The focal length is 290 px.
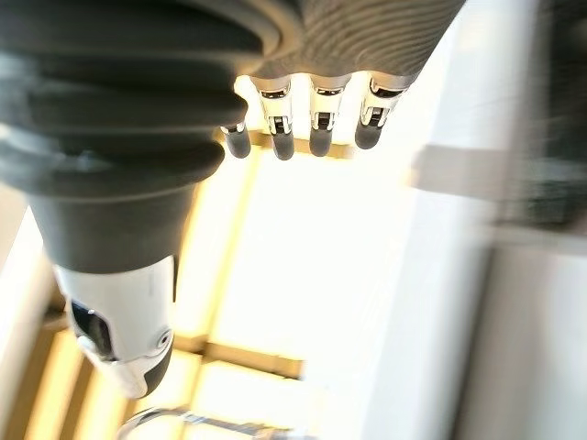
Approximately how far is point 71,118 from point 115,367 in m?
0.09

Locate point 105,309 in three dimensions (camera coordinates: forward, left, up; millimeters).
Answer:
(87, 52, -22)

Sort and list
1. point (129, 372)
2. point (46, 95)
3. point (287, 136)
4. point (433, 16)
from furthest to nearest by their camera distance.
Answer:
point (287, 136) > point (129, 372) > point (433, 16) > point (46, 95)

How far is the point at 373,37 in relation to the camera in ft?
0.25

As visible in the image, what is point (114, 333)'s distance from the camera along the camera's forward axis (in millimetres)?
93

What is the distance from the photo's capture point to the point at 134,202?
0.223ft

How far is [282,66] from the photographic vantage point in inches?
3.72

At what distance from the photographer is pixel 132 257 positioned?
0.08 m

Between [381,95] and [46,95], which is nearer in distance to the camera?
[46,95]

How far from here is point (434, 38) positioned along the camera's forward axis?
0.08 metres

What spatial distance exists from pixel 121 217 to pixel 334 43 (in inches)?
2.81

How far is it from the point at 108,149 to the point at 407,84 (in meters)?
0.10

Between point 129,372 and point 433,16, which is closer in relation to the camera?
point 433,16

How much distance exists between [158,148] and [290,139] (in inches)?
5.34

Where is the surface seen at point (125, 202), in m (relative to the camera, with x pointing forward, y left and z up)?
(0.067, 0.036, 0.007)

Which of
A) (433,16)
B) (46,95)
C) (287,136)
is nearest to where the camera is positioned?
(46,95)

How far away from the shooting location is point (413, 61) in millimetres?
90

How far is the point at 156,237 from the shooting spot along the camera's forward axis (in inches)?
3.08

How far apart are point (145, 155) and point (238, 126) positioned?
0.383ft

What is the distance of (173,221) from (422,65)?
0.09 meters

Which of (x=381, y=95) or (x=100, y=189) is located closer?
(x=100, y=189)

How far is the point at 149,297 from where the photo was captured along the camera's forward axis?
9.0 centimetres

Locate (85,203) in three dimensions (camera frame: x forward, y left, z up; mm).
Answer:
(64, 43, 7)
